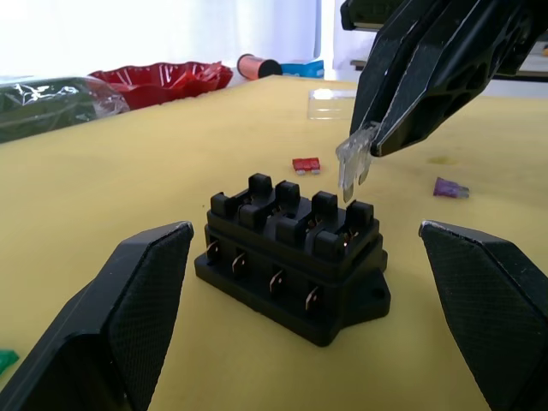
**What is the distance between the camera and pixel (496, 346)?**
It's 6.8 centimetres away.

**How far does the camera sit from the red fuse at (305, 165)?**
I'd estimate 23.6 centimetres.

**Is the fuse box at (293, 265) or the purplish fuse at (450, 187) the nearer one?**
The fuse box is in front.

**Report the depth value at the grey fuse at (354, 161).**
Looks like 9.9 centimetres.

**Under 20 centimetres from the camera, pixel (348, 305)?**
yep

**What's the 3D distance the purplish fuse at (450, 187) to the red fuse at (305, 165)?**
9.3 centimetres

**Compute the depth of pixel (247, 298) in camera coordinates.**
Estimated at 12.9 centimetres.

